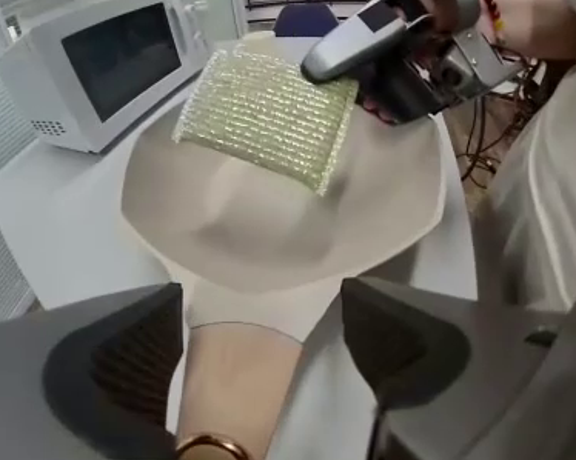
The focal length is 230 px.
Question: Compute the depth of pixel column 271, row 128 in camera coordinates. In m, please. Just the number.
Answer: 0.150

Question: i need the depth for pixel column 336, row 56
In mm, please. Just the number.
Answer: 128

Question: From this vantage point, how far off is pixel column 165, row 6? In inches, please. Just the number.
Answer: 12.1

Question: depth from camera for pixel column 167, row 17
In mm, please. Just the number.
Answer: 325

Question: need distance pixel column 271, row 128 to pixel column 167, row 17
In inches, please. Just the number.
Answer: 19.4

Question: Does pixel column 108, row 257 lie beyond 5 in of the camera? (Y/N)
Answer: Y.

